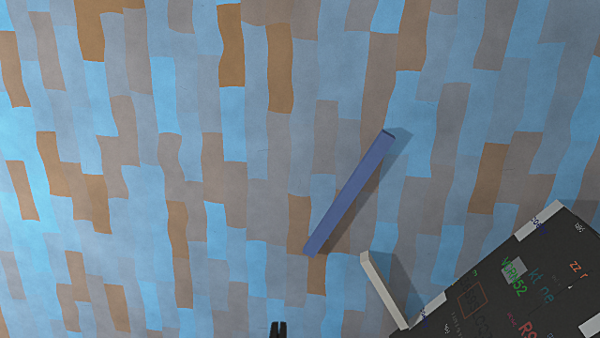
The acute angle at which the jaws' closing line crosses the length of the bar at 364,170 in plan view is 61°.
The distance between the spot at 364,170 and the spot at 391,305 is 15.7 cm.
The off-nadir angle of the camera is 24°.
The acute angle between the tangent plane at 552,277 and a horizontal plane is 90°.
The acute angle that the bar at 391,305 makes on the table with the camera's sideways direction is 60°.
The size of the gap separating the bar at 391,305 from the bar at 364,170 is 4.2 cm.
